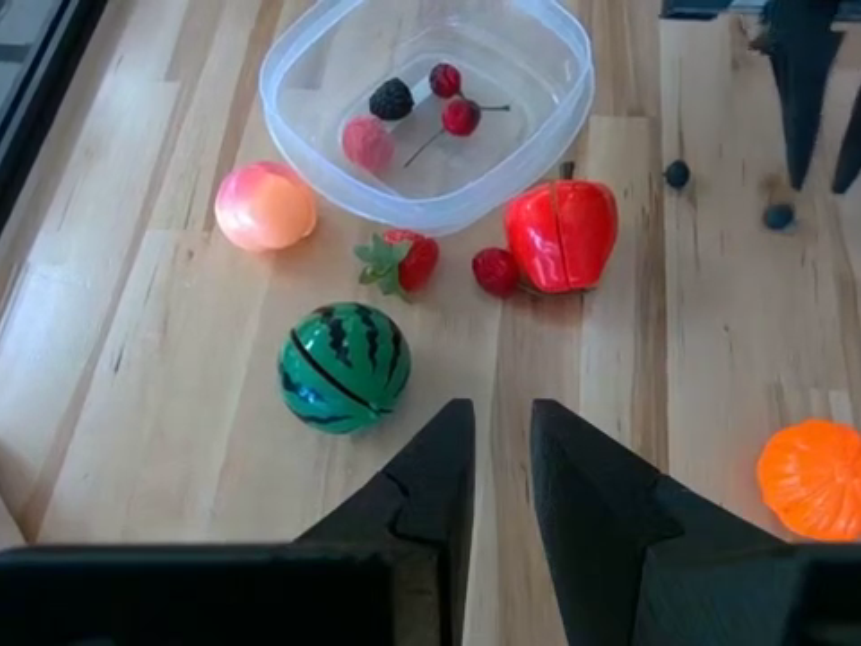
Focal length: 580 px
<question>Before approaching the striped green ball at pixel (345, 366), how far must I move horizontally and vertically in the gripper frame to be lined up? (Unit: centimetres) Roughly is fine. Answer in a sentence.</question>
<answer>In gripper coordinates, pointing the fingers straight at the striped green ball at pixel (345, 366) calls for a shift of 6 centimetres to the left and 5 centimetres down.</answer>
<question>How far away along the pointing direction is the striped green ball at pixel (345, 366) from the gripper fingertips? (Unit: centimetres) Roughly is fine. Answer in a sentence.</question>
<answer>The striped green ball at pixel (345, 366) lies ahead of the gripper tips, along the gripper axis, by 13 centimetres.</answer>
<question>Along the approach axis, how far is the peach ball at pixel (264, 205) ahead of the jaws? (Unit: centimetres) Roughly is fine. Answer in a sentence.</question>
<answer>For the fingertips to be even with the peach ball at pixel (264, 205), the arm must advance 22 centimetres.</answer>
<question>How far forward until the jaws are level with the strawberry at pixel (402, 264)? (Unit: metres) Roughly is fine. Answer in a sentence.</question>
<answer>Along where the gripper points, the separation between its tips and the strawberry at pixel (402, 264) is 0.20 metres.</answer>
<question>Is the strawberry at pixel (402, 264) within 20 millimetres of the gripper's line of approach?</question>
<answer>no</answer>
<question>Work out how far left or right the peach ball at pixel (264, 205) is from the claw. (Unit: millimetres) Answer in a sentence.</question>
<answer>Centering the tool tip on the peach ball at pixel (264, 205) calls for a sideways translation of 115 millimetres to the left.</answer>
